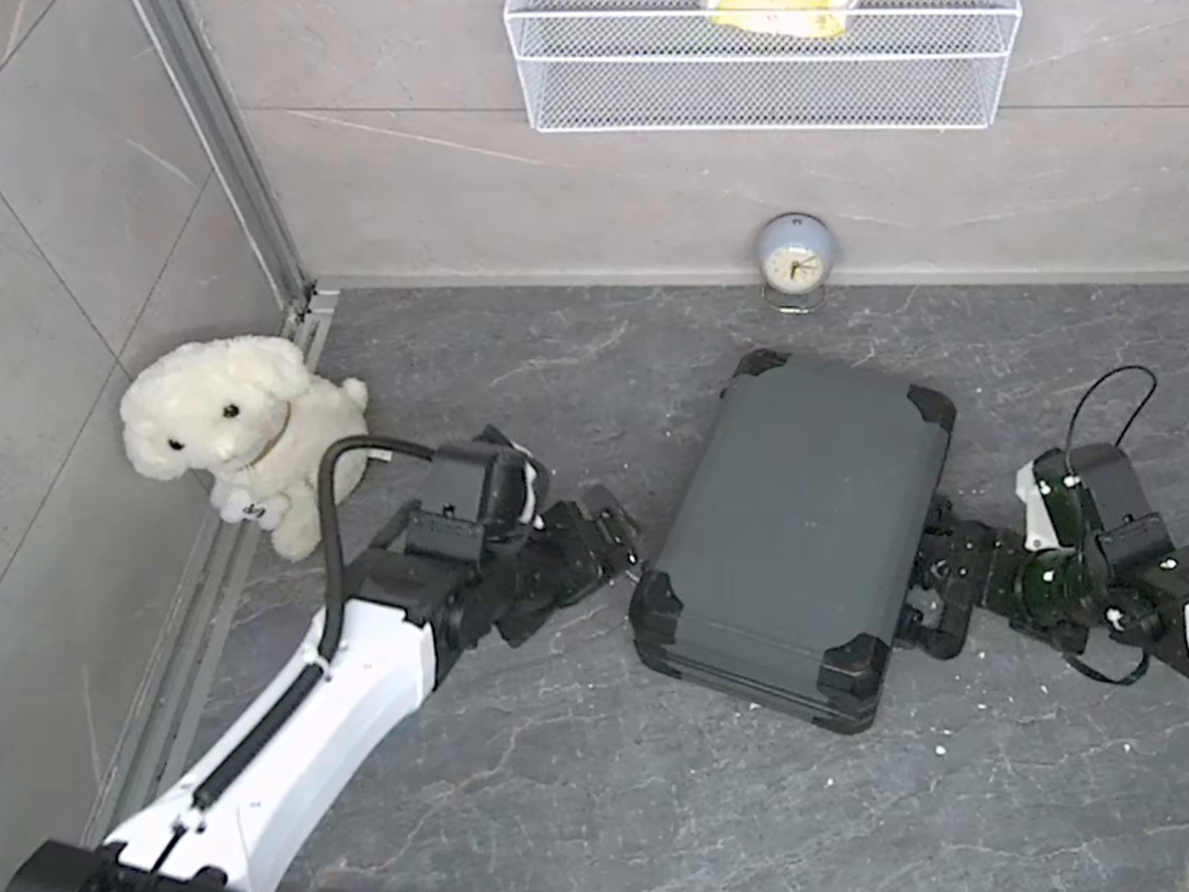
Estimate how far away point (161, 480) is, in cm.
90.5
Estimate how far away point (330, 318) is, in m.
1.218
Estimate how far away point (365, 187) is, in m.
1.166
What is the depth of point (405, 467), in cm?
107.8
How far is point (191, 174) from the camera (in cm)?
106.2
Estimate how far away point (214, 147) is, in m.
1.080
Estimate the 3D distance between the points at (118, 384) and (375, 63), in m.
0.390
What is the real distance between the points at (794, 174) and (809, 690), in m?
0.571
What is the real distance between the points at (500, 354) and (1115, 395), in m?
0.674
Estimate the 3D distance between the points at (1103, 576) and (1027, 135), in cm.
58.1
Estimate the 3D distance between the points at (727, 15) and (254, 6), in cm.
46.4
